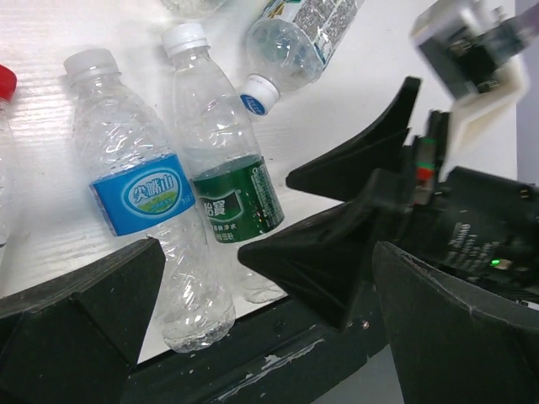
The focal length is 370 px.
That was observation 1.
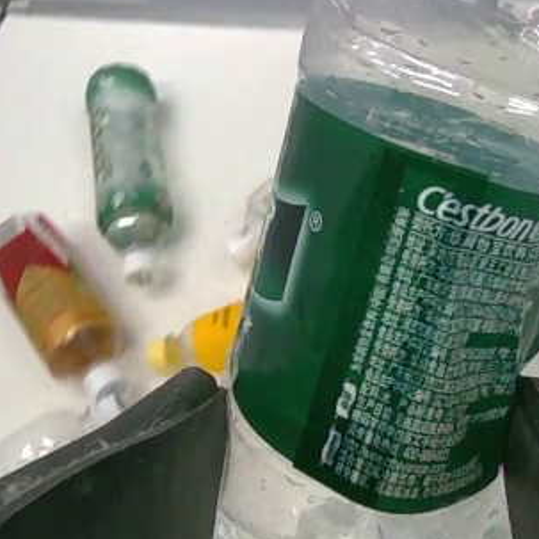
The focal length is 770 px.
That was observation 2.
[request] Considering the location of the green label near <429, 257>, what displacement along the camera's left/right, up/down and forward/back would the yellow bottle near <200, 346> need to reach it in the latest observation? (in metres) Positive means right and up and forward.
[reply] (0.141, 0.048, -0.476)
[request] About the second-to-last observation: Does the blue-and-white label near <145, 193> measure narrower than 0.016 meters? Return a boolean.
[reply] False
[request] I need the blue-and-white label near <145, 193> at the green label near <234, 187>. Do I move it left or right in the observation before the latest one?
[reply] right
